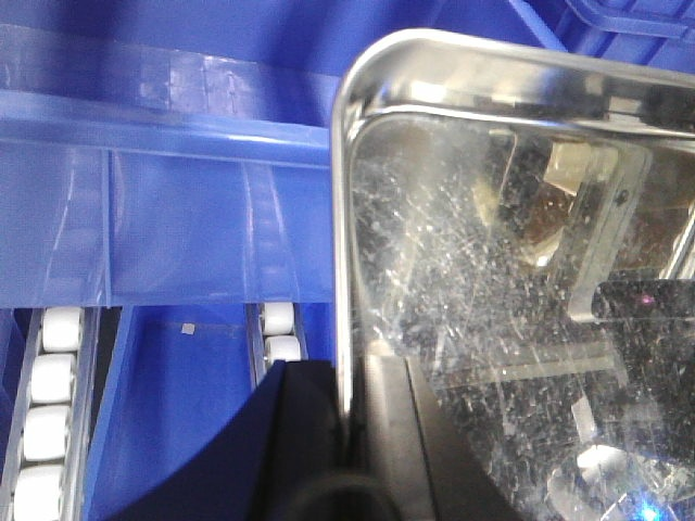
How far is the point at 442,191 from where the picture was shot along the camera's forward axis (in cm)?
16.8

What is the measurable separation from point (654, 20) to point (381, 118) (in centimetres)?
56.8

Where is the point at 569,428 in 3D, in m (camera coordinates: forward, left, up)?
(0.170, -0.074, -0.061)

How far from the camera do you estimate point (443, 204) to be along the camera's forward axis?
167mm

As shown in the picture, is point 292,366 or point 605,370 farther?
point 605,370

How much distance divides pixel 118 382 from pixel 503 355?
0.36m

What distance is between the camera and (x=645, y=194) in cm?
21.1

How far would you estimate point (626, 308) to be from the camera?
0.19 metres

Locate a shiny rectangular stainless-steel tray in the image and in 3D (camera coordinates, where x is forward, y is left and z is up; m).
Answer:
[489,272], at (0.170, -0.049, -0.012)

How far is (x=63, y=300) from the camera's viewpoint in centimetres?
35.4

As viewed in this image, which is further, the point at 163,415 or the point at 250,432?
the point at 163,415

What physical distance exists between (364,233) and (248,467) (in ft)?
0.29

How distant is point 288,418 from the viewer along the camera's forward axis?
3.58 inches

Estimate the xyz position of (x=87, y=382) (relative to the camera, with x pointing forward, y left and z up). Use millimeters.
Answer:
(379, 174, -104)

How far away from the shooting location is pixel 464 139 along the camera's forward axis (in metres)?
0.18

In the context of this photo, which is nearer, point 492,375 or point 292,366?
point 292,366

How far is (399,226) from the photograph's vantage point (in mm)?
158

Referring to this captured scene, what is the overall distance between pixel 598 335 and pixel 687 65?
2.036ft
